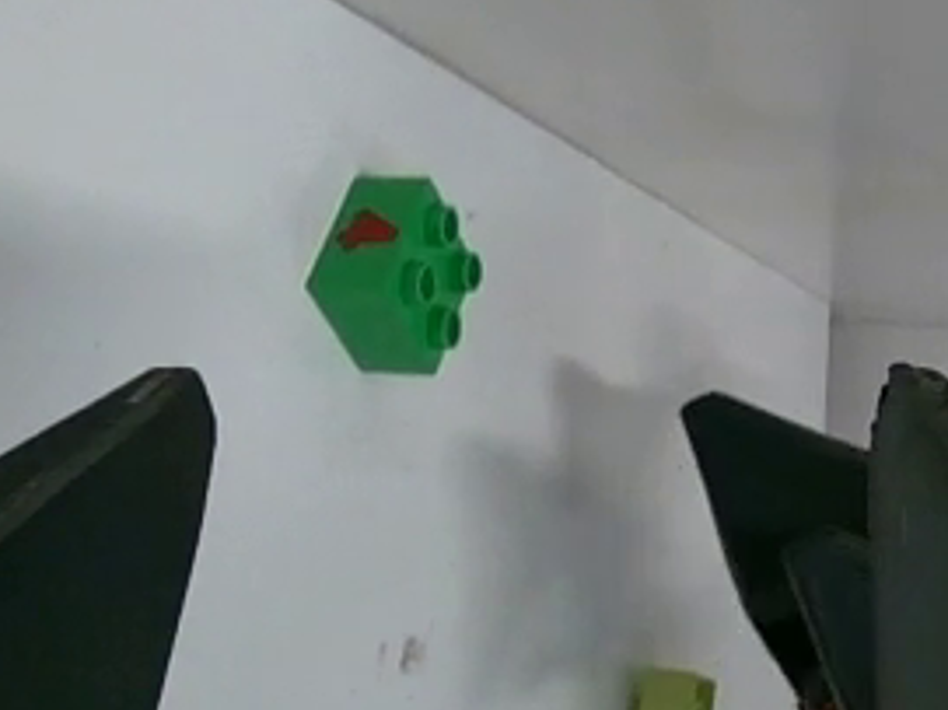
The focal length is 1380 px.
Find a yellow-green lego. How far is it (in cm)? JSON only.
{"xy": [669, 704], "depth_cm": 49.1}
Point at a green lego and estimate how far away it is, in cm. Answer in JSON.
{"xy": [397, 274], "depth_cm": 29.1}
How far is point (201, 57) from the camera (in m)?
0.25
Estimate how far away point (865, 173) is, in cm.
43.9
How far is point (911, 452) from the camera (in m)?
0.12
